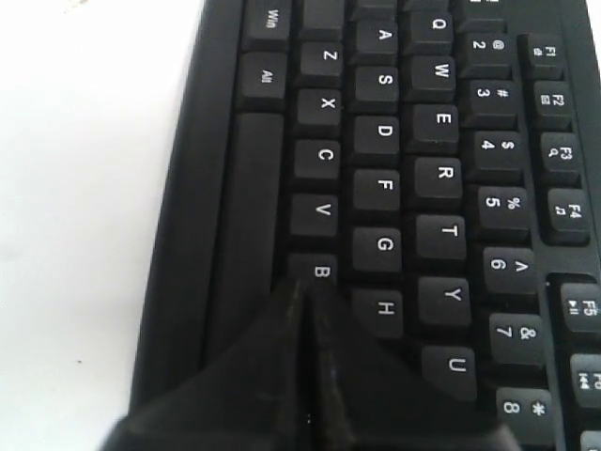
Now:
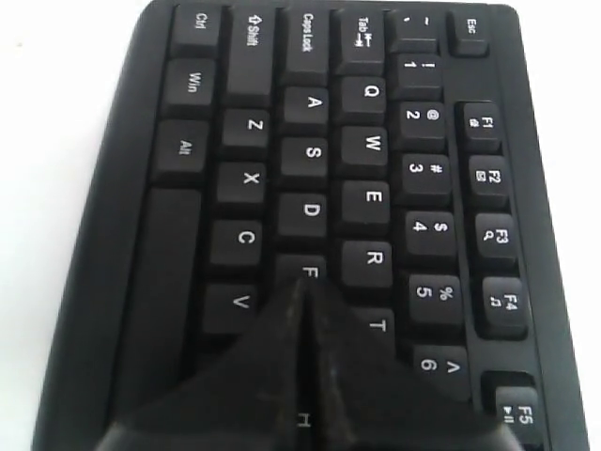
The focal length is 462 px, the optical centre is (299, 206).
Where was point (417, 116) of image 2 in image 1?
[483, 46]
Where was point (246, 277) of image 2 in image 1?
[327, 190]
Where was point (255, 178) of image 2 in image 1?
[332, 103]
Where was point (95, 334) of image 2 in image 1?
[195, 236]
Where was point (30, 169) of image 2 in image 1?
[123, 102]
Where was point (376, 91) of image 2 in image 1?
[443, 24]
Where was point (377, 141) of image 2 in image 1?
[446, 69]
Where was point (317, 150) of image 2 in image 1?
[389, 78]
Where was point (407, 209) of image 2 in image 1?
[474, 131]
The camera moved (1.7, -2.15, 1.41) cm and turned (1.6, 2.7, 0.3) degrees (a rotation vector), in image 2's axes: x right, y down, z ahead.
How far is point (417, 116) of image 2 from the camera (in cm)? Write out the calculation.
Same point in image 1: (483, 46)
Lens distortion: small
Without the rotation = (483, 46) rotated by (-1.6, -2.7, -0.3) degrees = (456, 62)
Shift in y = 62 − 116 = -54 px
Pixels from centre = 62 − 206 = -144 px
Depth = (focal length × move down − pixels from centre × move ahead) ÷ shift = (462 × (-2.15) − (-144) × 1.41) ÷ (-54) = (-993.3 − (-203.04)) ÷ (-54) = -790.26 ÷ (-54) = 14.6 cm
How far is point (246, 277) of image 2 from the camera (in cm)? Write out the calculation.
Same point in image 1: (327, 190)
Lens distortion: small
Without the rotation = (327, 190) rotated by (-1.6, -2.7, -0.3) degrees = (305, 203)
Shift in y = 203 − 277 = -74 px
Pixels from centre = 203 − 206 = -3 px
Depth = (focal length × move down − pixels from centre × move ahead) ÷ shift = (462 × (-2.15) − (-3) × 1.41) ÷ (-74) = (-993.3 − (-4.23)) ÷ (-74) = -989.07 ÷ (-74) = 13.4 cm
